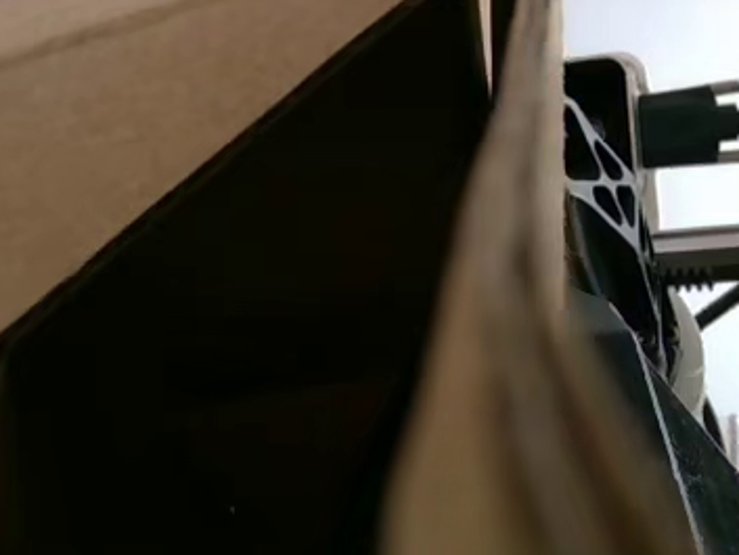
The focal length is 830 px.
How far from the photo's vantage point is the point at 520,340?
6.5 centimetres

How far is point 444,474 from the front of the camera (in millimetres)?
62

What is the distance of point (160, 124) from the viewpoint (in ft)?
0.20

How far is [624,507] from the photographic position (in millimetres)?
56

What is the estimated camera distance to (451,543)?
59mm

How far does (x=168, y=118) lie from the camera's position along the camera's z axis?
61mm

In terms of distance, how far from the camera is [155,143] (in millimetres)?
60

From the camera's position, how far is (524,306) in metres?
0.07

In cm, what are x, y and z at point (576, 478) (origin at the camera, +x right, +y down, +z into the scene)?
(1.4, 1.4, 5.6)

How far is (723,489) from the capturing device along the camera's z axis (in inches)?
2.93
